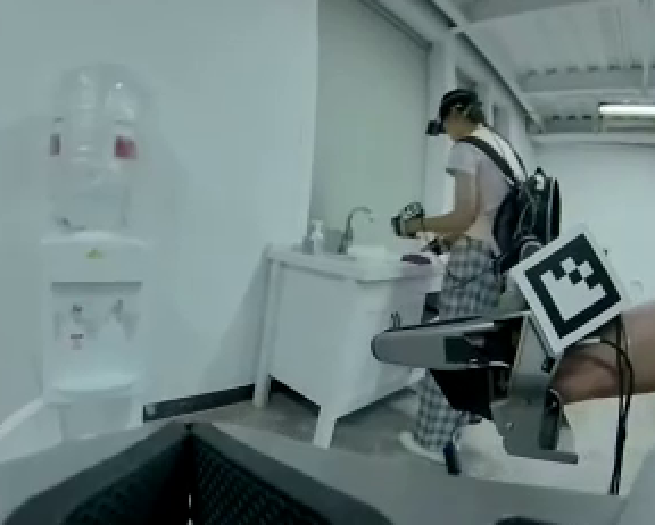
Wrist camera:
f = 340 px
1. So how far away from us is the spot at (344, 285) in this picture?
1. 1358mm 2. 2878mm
1. 1358mm
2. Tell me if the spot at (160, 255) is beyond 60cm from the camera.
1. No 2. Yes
2. Yes
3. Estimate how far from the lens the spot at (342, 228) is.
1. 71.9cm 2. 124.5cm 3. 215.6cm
3. 215.6cm
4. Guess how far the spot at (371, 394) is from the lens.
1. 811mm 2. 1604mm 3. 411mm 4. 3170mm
2. 1604mm
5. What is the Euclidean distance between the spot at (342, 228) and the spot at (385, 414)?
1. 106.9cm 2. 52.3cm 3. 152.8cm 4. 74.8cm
1. 106.9cm
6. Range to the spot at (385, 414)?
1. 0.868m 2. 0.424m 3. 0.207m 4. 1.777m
4. 1.777m
